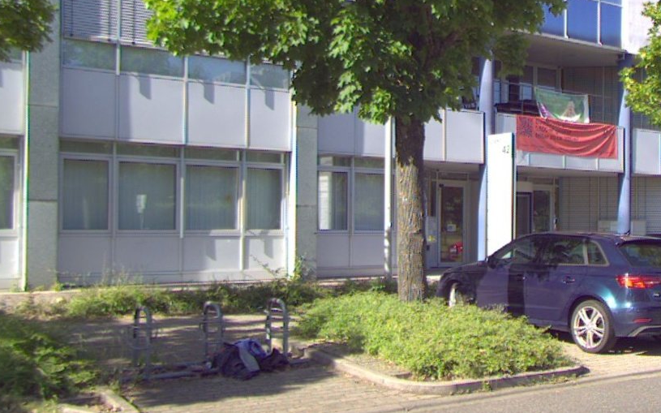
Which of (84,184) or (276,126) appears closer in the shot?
(84,184)

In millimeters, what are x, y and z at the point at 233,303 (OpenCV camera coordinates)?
(-1518, 1495, 13077)

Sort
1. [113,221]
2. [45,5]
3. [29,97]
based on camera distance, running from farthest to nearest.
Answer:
1. [113,221]
2. [29,97]
3. [45,5]

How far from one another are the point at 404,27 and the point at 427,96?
0.90m

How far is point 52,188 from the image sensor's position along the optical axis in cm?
1612

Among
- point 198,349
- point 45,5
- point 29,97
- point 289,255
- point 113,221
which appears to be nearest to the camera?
point 198,349

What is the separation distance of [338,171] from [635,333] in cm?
1025

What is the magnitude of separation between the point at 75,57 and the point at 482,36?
9.41 m

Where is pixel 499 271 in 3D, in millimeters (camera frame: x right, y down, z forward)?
(2361, 866, 10903)

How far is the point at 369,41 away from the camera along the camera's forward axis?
8402 millimetres

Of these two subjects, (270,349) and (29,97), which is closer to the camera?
(270,349)

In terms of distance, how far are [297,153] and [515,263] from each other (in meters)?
8.40

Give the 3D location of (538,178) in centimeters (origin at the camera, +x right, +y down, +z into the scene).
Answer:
(685, -87, 2564)

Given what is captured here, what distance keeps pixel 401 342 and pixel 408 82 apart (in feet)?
9.50

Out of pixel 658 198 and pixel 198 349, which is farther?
pixel 658 198

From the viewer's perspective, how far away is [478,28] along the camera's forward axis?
384 inches

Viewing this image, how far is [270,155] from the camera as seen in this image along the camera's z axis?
18.3 m

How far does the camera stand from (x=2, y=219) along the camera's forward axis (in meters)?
16.1

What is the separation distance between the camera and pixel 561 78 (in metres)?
25.7

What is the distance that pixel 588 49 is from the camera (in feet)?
78.7

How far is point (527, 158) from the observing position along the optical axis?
70.7 feet

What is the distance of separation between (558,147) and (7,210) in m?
14.0

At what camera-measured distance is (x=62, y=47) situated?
1617cm
